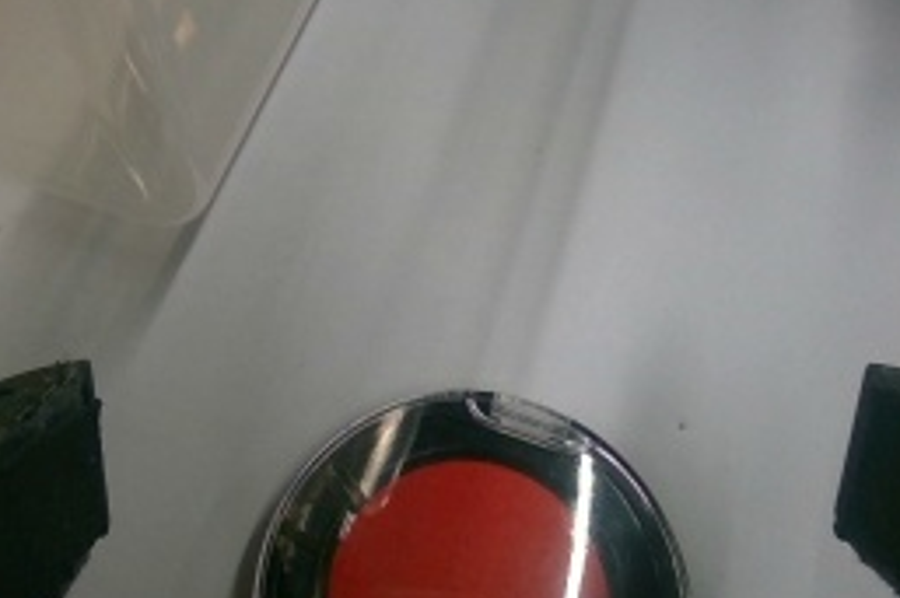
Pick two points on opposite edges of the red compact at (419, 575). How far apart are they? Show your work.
Physical size ≈ 6.2 cm
Edges: (260, 575), (681, 575)
Apparent size = 681 - 260 = 421 px
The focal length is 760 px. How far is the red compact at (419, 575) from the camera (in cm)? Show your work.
Distance = focal length · physical size / apparent size = 760 · 6.2 / 421 = 11.2 cm
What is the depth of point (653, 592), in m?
0.111
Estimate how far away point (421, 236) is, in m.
0.143
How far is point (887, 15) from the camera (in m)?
0.170
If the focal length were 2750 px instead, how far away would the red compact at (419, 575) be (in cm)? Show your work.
Distance = focal length · physical size / apparent size = 2750 · 6.2 / 421 = 40.5 cm
